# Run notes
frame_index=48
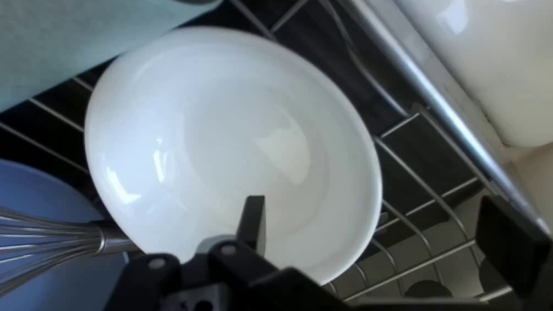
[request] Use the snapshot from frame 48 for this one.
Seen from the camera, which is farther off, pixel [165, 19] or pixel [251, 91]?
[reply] Pixel [251, 91]
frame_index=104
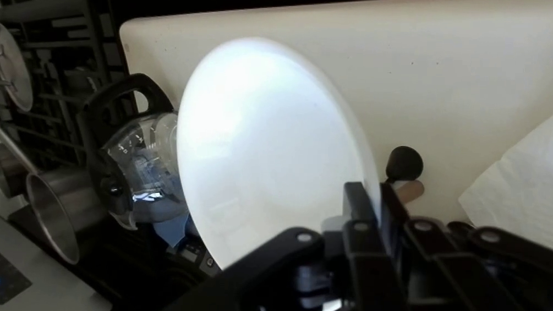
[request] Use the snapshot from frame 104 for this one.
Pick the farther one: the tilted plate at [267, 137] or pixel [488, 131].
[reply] Pixel [488, 131]
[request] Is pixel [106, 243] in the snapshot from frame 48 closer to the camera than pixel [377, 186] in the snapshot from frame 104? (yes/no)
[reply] No
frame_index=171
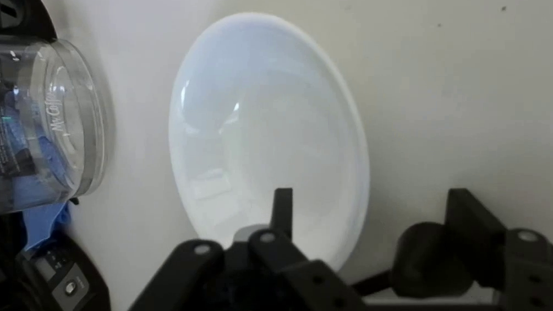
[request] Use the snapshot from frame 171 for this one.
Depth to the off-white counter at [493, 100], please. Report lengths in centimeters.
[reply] Approx. 14.3 centimetres
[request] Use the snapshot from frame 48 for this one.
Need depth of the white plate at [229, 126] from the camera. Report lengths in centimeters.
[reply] Approx. 21.3 centimetres
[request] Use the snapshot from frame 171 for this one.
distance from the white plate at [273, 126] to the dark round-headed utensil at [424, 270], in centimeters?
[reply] Approx. 10.0 centimetres
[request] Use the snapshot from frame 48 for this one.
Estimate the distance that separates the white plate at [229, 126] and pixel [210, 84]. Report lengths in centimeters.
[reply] Approx. 2.9 centimetres
